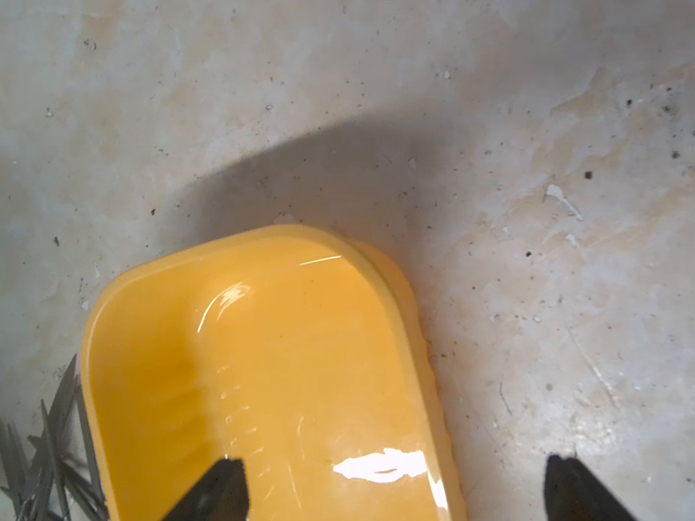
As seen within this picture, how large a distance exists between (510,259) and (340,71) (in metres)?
0.128

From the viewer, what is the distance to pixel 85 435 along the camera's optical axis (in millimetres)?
327

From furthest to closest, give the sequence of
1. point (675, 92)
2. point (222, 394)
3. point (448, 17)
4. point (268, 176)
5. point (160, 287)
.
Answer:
point (222, 394) → point (268, 176) → point (160, 287) → point (448, 17) → point (675, 92)

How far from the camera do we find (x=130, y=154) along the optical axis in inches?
11.36

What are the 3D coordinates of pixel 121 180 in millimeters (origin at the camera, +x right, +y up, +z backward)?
(-145, 50, -294)

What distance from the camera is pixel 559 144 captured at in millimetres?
196

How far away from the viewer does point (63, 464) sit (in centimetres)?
33.9

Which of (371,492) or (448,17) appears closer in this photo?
(448,17)

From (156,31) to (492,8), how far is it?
0.659 ft

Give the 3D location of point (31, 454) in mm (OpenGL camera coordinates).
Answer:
(-231, -132, -350)

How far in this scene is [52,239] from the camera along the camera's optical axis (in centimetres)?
32.1

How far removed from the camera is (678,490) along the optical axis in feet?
0.635

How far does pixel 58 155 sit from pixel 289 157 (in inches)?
6.96

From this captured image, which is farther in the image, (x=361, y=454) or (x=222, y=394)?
(x=222, y=394)

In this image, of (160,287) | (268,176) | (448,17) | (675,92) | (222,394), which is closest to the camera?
(675,92)

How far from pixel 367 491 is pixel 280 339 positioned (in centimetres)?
9.2

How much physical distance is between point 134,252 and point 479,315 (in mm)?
222

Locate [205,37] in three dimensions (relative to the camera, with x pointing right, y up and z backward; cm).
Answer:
(-8.3, 12.4, -25.9)

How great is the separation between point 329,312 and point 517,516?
0.135 meters

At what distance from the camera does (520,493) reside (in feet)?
0.718

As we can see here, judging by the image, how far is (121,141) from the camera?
0.290 metres

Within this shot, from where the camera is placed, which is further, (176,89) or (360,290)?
(176,89)

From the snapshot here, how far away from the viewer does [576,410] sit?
205 mm
